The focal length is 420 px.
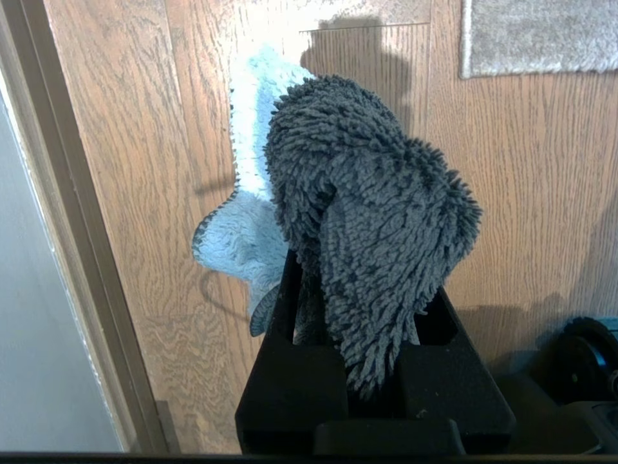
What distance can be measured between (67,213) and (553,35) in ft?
1.657

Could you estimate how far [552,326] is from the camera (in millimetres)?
534

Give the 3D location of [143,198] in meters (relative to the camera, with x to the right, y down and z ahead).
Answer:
(-0.188, -0.038, 0.481)

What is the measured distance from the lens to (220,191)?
477 millimetres

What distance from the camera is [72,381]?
0.452 metres

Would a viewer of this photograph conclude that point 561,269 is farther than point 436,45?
Yes

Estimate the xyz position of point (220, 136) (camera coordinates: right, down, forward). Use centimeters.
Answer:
(-9.5, -10.0, 45.2)

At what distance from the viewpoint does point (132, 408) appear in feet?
1.772

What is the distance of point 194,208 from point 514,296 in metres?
0.404

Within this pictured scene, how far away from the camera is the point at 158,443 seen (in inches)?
23.99

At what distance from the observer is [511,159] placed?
452mm

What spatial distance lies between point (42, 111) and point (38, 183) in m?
0.067

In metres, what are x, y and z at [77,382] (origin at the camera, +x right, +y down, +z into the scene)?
(-0.254, 0.165, 0.460)

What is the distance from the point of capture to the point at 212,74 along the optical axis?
42.7 cm

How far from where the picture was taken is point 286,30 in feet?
1.344

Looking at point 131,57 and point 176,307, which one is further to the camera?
point 176,307

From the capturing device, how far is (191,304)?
1.761ft

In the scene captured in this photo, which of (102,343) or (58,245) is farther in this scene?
(102,343)

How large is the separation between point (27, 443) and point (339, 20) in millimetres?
490

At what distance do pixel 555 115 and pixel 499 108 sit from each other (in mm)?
61

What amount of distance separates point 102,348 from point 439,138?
44.9 centimetres
